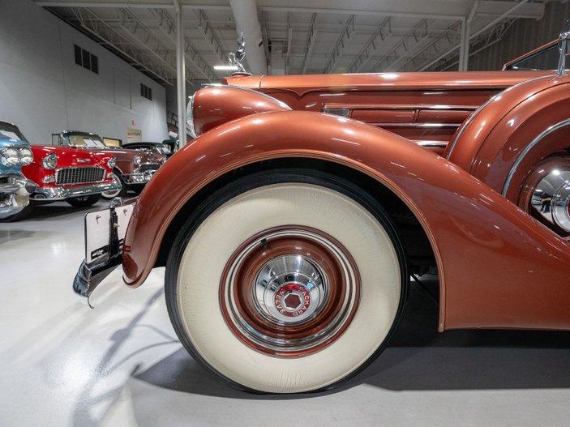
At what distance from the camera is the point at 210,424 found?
1.01 m

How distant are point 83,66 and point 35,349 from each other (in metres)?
12.0

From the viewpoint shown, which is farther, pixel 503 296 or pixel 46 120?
pixel 46 120

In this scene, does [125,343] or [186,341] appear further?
[125,343]

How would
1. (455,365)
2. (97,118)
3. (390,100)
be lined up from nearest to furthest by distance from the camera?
(455,365), (390,100), (97,118)

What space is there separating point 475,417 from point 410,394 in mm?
200

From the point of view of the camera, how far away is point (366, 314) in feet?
3.56

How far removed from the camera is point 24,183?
352cm

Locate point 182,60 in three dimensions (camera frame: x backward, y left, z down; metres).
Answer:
(-8.21, 2.57, -3.87)

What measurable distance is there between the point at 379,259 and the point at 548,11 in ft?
34.3

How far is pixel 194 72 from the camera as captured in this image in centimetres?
1483

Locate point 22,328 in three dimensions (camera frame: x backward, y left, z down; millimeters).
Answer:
(-1630, 1298, 570)

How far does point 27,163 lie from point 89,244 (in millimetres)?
3240

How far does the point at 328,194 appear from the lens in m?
1.04

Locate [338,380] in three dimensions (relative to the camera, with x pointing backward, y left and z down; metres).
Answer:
(-1.11, -0.19, 0.58)

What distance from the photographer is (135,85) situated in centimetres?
1420

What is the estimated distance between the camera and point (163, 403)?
1.10 meters

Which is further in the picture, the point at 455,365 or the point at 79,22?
the point at 79,22

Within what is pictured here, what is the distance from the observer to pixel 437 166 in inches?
38.9

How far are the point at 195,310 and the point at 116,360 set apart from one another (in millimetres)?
566

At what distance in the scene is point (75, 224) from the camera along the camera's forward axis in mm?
4197

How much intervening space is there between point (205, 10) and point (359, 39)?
480 centimetres

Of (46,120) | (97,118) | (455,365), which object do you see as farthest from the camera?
(97,118)
